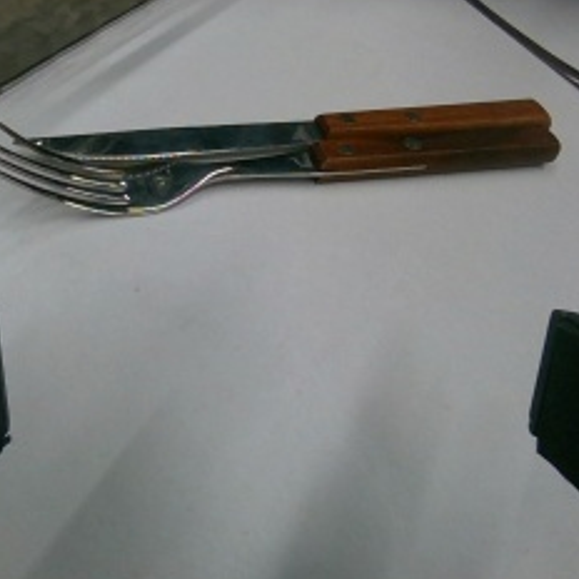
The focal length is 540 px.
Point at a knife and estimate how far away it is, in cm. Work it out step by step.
Location: (467, 123)
Edges: (62, 154), (550, 118)
Apparent size = √((550 − 62)² + (154 − 118)²) = 489 px
Physical size ≈ 18.2 cm
Depth = focal length × physical size ÷ apparent size = 540 × 18.2 ÷ 489 = 20.1 cm
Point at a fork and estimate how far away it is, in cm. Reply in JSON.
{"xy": [103, 190], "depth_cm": 17.5}
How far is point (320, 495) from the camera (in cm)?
12.6
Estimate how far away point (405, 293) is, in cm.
16.6
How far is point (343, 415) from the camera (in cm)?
13.9
